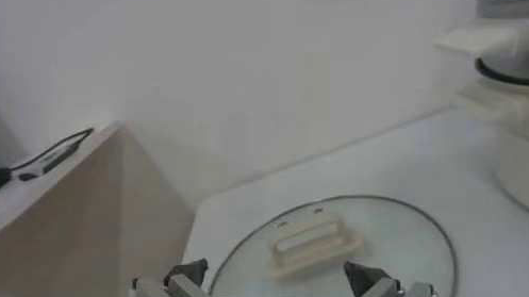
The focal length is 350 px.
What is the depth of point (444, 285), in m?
0.33
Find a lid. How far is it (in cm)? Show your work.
Pixel: (372, 230)
Edges: (242, 241), (456, 262)
Size in pixels = sqrt((456 - 242)**2 + (262 - 241)**2) = 215 px
Real size ~ 27.3 cm
Distance from the camera = focal length * real size / size in pixels = 350 * 27.3 / 215 = 44.4 cm
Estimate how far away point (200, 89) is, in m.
0.62
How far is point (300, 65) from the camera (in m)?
0.59
